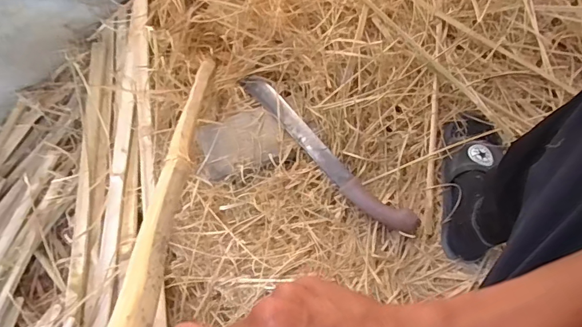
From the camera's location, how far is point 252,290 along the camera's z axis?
2.361 feet

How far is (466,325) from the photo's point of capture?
21.5cm

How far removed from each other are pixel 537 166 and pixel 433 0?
49.3 cm

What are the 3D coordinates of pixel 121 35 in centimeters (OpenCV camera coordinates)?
(-32.8, -25.1, 88.4)

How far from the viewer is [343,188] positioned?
0.715m

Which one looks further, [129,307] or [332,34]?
[332,34]

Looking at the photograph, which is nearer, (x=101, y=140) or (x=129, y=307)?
(x=129, y=307)

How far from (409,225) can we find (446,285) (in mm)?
133

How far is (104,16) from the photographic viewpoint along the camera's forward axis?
0.868 m

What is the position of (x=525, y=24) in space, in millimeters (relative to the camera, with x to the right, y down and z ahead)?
(420, -249, 738)

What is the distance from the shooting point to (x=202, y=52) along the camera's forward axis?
882 millimetres

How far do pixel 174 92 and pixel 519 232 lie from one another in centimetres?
62.6

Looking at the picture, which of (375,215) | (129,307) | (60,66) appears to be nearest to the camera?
(129,307)

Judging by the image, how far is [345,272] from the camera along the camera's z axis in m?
0.699

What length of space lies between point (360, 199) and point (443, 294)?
0.206 m

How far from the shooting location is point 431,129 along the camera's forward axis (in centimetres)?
72.6

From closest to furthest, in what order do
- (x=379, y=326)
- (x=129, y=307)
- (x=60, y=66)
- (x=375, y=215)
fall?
(x=379, y=326) < (x=129, y=307) < (x=375, y=215) < (x=60, y=66)

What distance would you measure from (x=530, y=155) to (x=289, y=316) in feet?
1.179

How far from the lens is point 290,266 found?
0.711m

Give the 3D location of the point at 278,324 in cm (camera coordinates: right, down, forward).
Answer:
(-0.5, 7.6, 20.5)

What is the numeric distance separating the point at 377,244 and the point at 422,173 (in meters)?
0.145

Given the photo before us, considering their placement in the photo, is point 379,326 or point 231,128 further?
point 231,128

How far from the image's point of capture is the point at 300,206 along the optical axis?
735 millimetres
